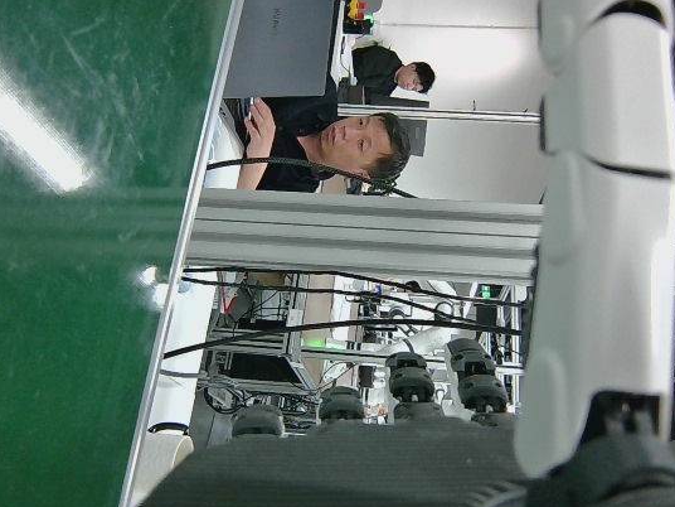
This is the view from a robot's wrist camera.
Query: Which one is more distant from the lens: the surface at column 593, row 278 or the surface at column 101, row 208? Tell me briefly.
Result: The farther one is the surface at column 101, row 208.
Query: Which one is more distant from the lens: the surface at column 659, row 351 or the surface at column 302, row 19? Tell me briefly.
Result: The farther one is the surface at column 302, row 19.
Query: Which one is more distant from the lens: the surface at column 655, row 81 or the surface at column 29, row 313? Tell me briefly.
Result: The farther one is the surface at column 29, row 313.
